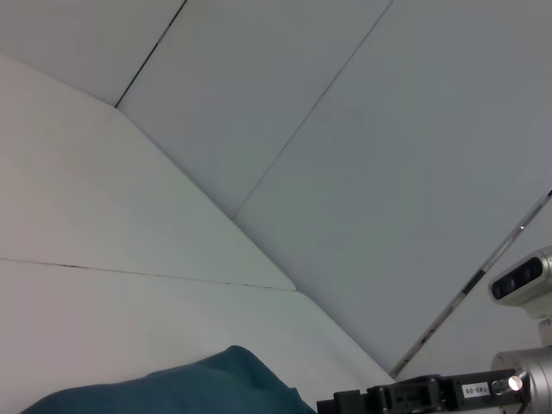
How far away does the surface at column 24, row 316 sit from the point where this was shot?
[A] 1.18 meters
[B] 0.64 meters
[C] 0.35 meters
C

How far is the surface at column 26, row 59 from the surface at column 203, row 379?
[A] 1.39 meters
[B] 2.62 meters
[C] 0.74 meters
C

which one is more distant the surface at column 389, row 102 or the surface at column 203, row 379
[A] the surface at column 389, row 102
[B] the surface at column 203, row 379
A

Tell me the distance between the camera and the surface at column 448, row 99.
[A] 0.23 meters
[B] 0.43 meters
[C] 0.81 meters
C

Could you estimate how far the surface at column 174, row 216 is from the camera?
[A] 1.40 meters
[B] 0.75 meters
B

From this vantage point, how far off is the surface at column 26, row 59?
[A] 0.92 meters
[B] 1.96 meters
A

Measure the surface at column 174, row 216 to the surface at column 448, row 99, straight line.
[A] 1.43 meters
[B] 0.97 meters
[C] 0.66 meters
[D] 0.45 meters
D

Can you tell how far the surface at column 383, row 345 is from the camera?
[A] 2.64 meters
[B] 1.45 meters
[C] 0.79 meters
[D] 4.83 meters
C

